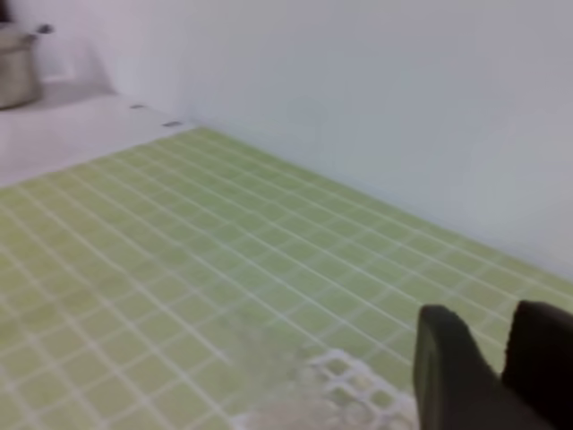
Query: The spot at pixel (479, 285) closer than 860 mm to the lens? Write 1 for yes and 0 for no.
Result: 1
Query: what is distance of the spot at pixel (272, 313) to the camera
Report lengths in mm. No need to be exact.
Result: around 553 mm
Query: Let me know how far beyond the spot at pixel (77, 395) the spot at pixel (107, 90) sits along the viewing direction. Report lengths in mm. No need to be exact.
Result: around 828 mm
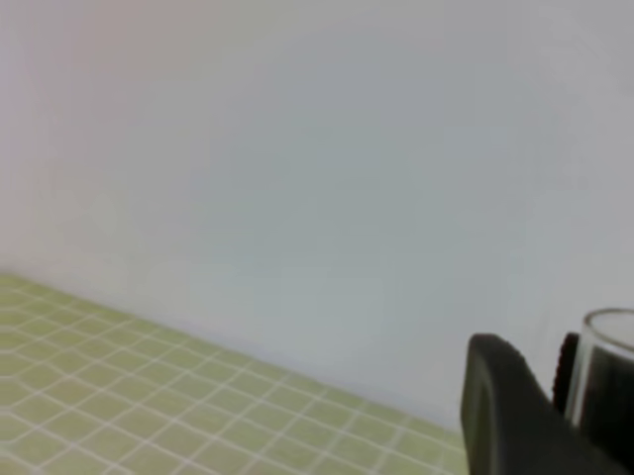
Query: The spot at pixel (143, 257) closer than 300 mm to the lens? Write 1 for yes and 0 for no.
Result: 0
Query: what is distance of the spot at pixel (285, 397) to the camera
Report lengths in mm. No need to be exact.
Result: around 650 mm
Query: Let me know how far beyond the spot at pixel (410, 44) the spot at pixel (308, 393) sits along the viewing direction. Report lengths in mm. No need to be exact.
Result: around 117 mm
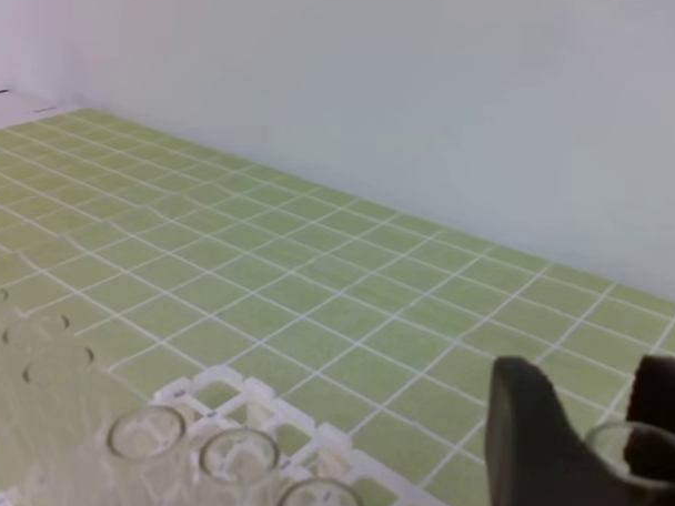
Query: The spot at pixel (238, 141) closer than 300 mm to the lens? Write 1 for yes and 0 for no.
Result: 0
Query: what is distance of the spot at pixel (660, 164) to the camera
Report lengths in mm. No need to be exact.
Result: around 467 mm
